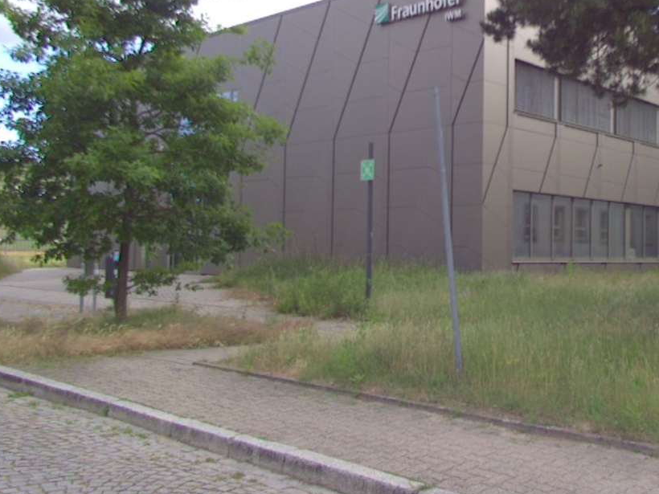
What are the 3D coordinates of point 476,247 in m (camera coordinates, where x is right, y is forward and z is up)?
(4.39, 23.36, -0.02)

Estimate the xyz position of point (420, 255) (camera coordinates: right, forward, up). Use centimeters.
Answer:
(289, 2501, -25)

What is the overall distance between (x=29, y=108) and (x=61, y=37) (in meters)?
1.46

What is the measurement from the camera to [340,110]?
1100 inches

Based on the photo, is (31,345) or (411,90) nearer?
(31,345)

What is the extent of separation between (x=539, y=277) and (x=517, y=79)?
6401 mm

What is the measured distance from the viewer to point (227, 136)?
41.2 feet

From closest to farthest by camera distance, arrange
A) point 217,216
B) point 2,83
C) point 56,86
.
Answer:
point 56,86 < point 2,83 < point 217,216

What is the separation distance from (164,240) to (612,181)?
2030cm

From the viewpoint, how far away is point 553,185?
25742 mm

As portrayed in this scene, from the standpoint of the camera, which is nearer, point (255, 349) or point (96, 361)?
point (96, 361)

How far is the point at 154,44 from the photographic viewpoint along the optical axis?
533 inches

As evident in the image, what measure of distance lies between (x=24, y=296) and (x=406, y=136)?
12.3m

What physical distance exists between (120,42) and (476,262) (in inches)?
498

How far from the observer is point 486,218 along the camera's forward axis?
23.3 m

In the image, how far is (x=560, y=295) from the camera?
19.5 metres

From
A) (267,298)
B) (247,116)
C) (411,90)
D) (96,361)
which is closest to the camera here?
(96,361)

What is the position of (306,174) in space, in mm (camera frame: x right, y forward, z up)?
(-754, 29434, 2555)

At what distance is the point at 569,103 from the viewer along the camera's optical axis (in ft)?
87.8

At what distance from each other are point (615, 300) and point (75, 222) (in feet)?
35.6

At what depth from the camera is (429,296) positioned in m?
16.2

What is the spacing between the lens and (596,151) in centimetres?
2737

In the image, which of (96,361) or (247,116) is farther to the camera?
(247,116)
